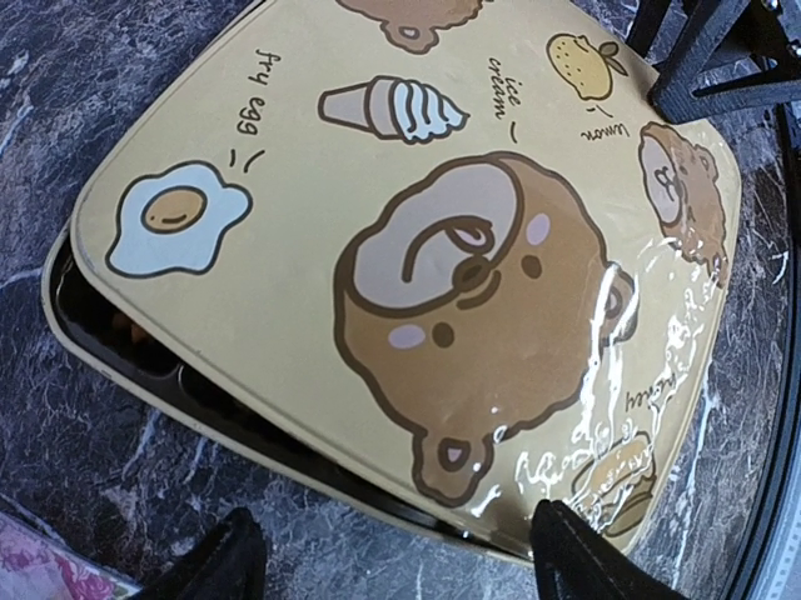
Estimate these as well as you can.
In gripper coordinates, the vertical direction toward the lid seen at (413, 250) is up.
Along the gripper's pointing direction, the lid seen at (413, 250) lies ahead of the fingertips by 3.4 cm.
